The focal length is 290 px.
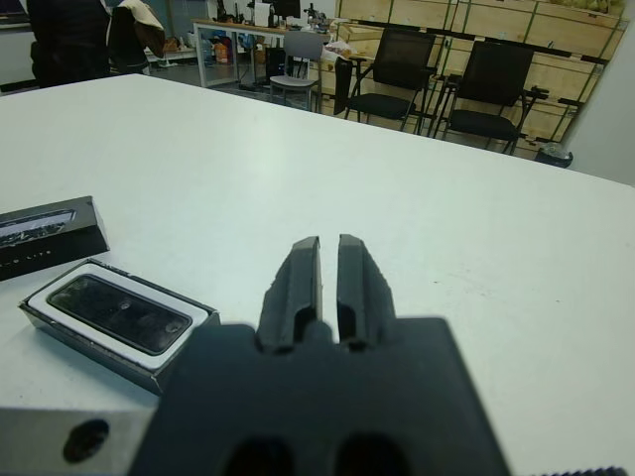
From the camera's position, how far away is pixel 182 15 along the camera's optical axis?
12.158 feet

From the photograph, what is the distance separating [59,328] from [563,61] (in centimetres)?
302.5

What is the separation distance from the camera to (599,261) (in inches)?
11.68

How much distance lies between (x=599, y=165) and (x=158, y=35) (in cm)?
310.2

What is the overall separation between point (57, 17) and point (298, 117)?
175.2cm

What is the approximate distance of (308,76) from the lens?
266.0cm

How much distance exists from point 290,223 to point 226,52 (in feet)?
15.22

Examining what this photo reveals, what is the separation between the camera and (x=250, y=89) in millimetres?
3230

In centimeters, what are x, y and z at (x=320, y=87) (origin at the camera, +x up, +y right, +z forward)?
(144.6, -5.7, 254.9)

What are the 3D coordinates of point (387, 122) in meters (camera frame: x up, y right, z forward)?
(1.093, 0.495, 2.432)

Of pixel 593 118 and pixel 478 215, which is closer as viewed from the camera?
pixel 478 215

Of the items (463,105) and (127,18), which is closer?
(127,18)

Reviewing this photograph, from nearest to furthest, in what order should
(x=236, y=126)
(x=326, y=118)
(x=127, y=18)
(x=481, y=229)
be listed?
(x=481, y=229)
(x=236, y=126)
(x=326, y=118)
(x=127, y=18)

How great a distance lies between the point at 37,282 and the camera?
0.687 ft

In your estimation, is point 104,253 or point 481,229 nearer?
point 104,253

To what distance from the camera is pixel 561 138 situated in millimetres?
2318

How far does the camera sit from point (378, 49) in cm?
232.2

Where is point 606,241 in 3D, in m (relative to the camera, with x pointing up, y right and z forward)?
(0.015, 0.315, 0.327)

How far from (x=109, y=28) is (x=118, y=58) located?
6.44 inches

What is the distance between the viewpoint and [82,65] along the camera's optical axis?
1569 mm

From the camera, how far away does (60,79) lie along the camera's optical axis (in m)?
1.56

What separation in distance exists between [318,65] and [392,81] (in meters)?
0.64

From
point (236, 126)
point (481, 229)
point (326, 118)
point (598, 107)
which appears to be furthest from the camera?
point (598, 107)
